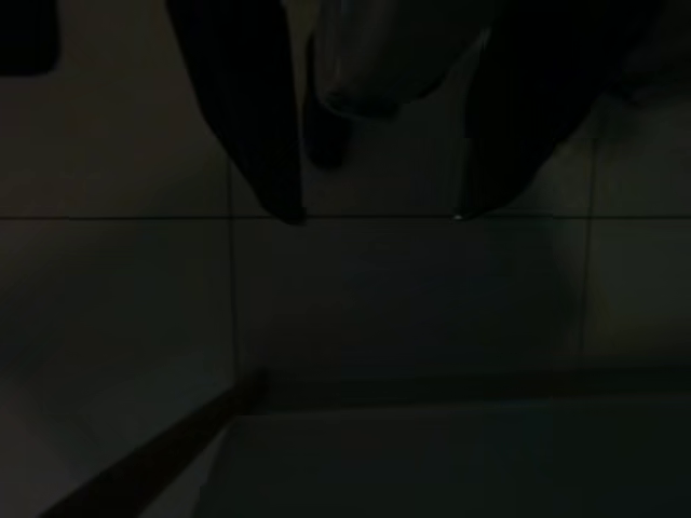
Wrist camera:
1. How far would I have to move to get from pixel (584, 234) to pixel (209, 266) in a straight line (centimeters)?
60.0
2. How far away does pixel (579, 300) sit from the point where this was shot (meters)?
0.715
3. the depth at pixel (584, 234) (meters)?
0.694
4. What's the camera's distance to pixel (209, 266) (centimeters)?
64.1
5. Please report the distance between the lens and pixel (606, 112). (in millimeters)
665
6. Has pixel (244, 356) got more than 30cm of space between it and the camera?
yes
